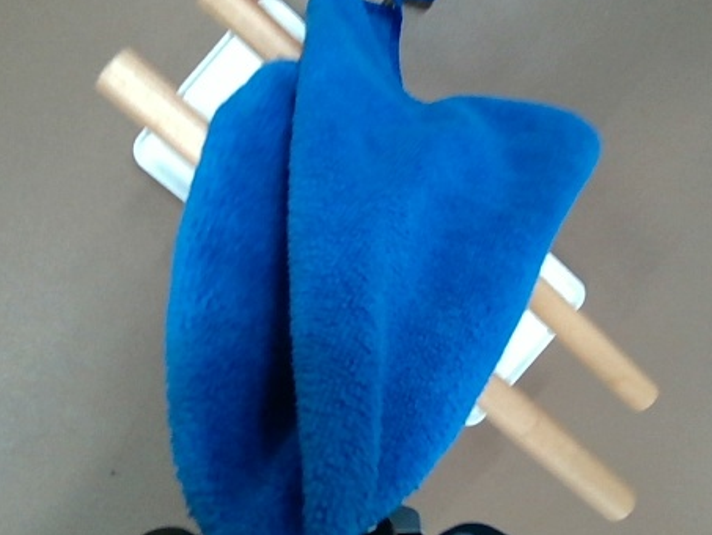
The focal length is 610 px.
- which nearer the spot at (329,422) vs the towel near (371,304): the spot at (329,422)
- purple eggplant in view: no
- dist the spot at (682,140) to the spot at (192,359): 326 millimeters
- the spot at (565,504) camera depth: 376 millimeters
